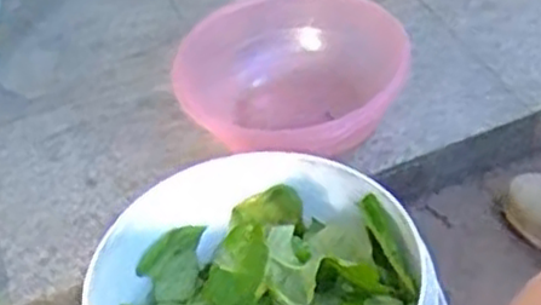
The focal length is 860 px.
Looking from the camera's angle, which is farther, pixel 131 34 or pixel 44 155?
pixel 131 34

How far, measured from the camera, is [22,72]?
3.809 ft

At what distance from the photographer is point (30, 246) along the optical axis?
3.044 ft

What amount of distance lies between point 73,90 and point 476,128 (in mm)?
517

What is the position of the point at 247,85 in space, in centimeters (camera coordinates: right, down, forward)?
(-2.7, -7.9, 101.5)

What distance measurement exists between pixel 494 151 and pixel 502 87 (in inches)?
3.92

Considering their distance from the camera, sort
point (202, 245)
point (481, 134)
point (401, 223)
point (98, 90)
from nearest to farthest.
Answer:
point (401, 223)
point (202, 245)
point (481, 134)
point (98, 90)

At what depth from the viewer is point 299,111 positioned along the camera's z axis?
1.017 m

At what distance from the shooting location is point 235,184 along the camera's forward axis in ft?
2.373

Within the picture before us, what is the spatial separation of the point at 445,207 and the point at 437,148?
6.9 cm

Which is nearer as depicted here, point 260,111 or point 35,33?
point 260,111

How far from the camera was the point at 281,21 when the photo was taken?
1.037 metres

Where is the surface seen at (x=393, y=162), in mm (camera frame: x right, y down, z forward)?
(136, 11, 941)

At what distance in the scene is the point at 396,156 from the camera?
0.949 m

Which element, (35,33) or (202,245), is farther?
(35,33)

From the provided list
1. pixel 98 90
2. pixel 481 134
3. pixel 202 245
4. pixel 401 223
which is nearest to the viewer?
pixel 401 223

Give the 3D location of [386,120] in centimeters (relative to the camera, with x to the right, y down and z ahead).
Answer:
(13.5, -3.7, 99.3)

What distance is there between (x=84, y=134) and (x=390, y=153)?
0.381 metres

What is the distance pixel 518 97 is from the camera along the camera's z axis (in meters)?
1.014

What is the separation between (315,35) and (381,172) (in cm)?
20.5

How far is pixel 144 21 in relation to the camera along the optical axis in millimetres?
1212

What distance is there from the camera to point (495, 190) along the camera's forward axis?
962 millimetres

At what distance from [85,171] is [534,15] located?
620mm
